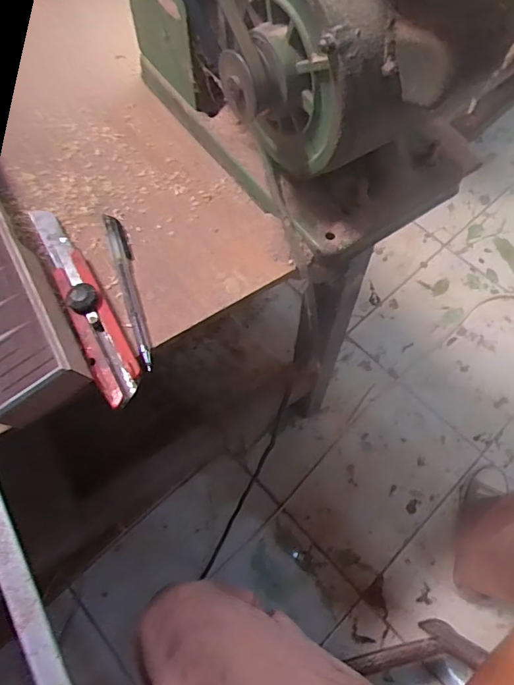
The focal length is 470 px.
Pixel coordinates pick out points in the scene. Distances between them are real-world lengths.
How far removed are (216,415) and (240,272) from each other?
589 mm

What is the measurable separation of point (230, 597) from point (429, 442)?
26.97 inches

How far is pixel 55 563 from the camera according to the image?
0.828 meters

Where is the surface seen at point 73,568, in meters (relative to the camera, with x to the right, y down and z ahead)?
(-0.344, 0.424, 0.875)

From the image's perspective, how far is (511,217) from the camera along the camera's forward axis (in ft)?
4.324

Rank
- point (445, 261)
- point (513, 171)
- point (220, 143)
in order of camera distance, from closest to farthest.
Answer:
point (220, 143) → point (445, 261) → point (513, 171)

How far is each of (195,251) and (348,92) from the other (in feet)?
0.538

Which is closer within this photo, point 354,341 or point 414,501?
point 414,501

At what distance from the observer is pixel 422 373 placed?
3.653 ft

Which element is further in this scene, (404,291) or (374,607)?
(404,291)

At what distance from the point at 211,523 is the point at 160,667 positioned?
1.640ft

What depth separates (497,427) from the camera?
1.059m

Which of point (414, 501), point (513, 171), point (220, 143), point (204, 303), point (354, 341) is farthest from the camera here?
point (513, 171)

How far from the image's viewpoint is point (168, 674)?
0.424 meters

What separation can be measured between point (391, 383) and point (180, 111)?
2.690ft

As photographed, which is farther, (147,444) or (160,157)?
(147,444)

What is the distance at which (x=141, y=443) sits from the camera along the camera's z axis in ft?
3.661

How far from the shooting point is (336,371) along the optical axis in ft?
3.603

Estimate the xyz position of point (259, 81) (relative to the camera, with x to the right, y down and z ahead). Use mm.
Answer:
(1, -161, 288)

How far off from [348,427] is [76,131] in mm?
811

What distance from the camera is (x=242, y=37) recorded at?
279mm

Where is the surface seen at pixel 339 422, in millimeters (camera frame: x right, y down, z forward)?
(185, 179, 1046)

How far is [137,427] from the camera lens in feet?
3.474
